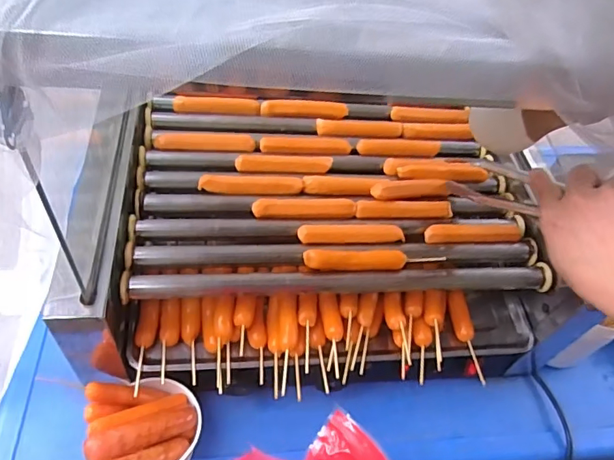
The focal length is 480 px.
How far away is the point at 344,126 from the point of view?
659 millimetres

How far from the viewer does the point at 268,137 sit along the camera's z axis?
0.627 meters

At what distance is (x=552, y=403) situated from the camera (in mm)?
650

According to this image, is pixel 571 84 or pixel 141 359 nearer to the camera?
pixel 571 84

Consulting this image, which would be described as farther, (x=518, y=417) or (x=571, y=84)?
(x=518, y=417)

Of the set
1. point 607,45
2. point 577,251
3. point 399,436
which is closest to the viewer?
point 607,45

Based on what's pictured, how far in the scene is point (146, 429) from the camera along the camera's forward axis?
492 mm

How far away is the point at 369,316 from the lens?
547mm

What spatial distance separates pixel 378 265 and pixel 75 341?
0.310m

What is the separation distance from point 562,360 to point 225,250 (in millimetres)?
504

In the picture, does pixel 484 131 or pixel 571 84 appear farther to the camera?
pixel 484 131

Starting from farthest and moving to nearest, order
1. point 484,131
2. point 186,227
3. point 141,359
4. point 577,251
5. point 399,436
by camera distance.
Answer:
point 399,436 → point 186,227 → point 141,359 → point 484,131 → point 577,251

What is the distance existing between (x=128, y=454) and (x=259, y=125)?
428 millimetres

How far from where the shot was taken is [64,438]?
557 mm

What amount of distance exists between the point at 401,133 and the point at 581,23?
399mm

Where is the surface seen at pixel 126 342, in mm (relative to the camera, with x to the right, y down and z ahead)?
(-190, 118, 508)

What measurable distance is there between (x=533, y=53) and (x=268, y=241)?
0.393 m

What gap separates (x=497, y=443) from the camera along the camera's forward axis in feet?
2.035

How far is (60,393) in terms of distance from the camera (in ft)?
1.911

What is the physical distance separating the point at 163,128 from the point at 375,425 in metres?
0.471

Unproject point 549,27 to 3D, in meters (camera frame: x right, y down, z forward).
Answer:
(0.135, -0.113, 0.269)

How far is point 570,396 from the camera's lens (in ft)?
2.177

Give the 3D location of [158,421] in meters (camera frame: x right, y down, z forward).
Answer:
(-0.155, 0.200, 0.504)
